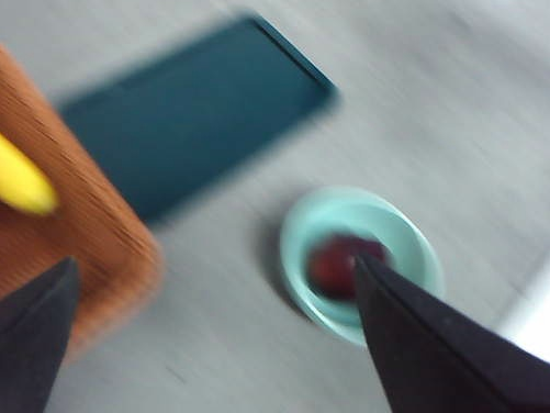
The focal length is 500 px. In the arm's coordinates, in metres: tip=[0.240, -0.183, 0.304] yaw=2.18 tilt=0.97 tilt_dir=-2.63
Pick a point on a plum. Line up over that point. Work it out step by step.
Plum: at (344, 264)
Where the gripper would land: below the picture
Error right in the picture ≈ 0.128 m
Error up in the picture ≈ 0.100 m
Picture right, in the arm's axes = (cos(yaw), sin(yaw)) = (cos(2.18), sin(2.18)) = (-0.572, 0.820)
Picture up, in the arm's axes = (-sin(yaw), cos(yaw)) = (-0.820, -0.572)
Move = error right * picture right + error up * picture up = 0.128 * (-0.572, 0.820) + 0.100 * (-0.820, -0.572) = (-0.155, 0.048) m
Target = tip + move = (0.240, -0.183) + (-0.155, 0.048) = (0.085, -0.135) m
Length of the move = sqrt((-0.155)^2 + 0.048^2) = 0.162 m
Lined up before moving (within 0.02 m)? 0.162 >= 0.02, so no
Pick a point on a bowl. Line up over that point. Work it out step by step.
Bowl: at (407, 259)
Where the gripper would land: below the picture
Error right in the picture ≈ 0.192 m
Error up in the picture ≈ 0.114 m
Picture right, in the arm's axes = (cos(yaw), sin(yaw)) = (cos(2.18), sin(2.18)) = (-0.572, 0.820)
Picture up, in the arm's axes = (-sin(yaw), cos(yaw)) = (-0.820, -0.572)
Move = error right * picture right + error up * picture up = 0.192 * (-0.572, 0.820) + 0.114 * (-0.820, -0.572) = (-0.203, 0.092) m
Target = tip + move = (0.240, -0.183) + (-0.203, 0.092) = (0.037, -0.091) m
Length of the move = sqrt((-0.203)^2 + 0.092^2) = 0.223 m
Lined up before moving (within 0.02 m)? 0.223 >= 0.02, so no
